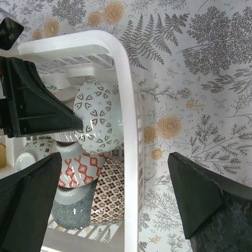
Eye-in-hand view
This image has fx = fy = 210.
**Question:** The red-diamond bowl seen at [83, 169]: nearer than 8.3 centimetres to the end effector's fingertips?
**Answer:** No.

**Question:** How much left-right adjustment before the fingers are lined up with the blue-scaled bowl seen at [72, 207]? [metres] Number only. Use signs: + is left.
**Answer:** 0.068

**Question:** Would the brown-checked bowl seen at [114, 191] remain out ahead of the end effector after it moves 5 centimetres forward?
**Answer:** No.

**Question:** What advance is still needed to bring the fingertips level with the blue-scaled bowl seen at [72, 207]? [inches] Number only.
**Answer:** 1.2

